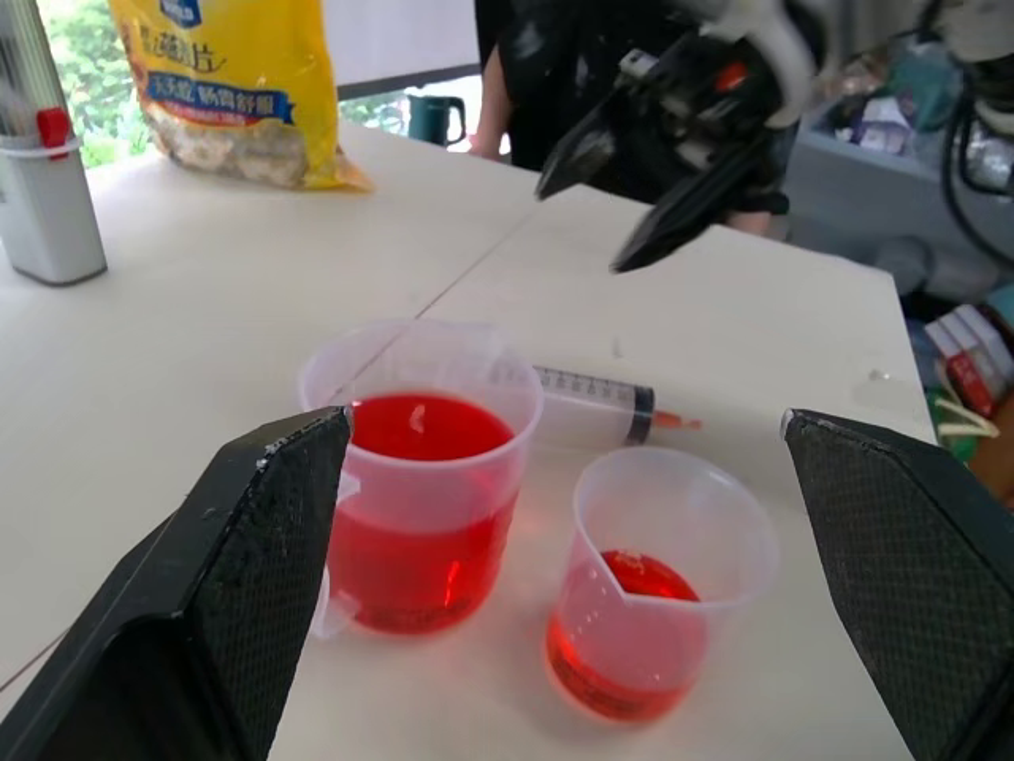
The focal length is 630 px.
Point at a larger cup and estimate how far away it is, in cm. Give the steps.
Position in the image: (674, 550)
Endpoints: (560, 679), (721, 471)
Apparent size = sqrt((721 - 560)**2 + (679 - 471)**2) = 263 px
Actual size ~ 10.6 cm
Distance = focal length * actual size / apparent size = 630 * 10.6 / 263 = 25.4 cm
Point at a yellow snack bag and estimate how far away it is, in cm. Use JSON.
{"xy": [238, 94], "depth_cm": 53.6}
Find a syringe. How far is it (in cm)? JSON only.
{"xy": [593, 413], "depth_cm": 37.1}
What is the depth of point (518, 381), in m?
0.266
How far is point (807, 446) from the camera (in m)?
0.094
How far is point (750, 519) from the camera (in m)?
0.241
